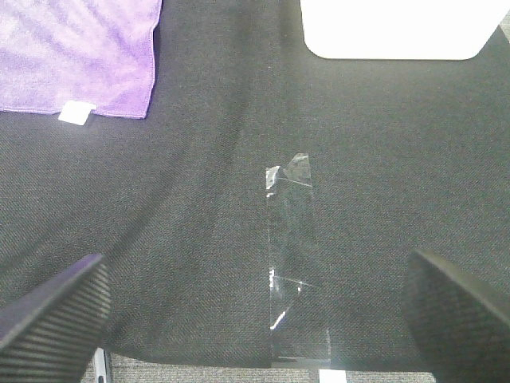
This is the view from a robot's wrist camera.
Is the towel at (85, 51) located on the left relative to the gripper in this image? Yes.
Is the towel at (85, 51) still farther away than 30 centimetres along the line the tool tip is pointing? Yes.
